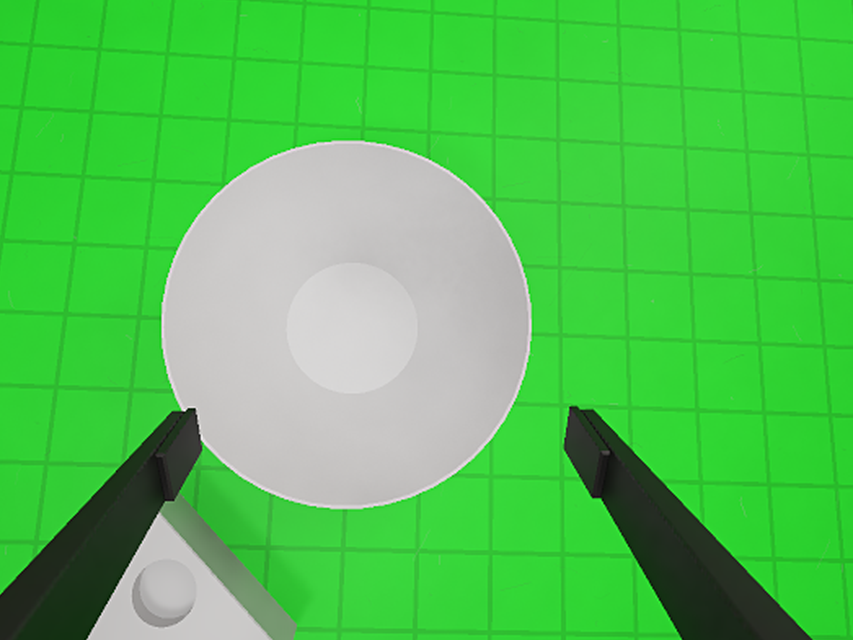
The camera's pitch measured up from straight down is 10°.
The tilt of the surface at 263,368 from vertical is 38°.
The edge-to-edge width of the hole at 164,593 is 1 in.
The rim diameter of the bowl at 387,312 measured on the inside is 5 in.
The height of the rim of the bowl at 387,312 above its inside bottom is 2 in.
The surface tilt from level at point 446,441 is 56°.
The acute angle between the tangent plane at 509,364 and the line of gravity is 31°.
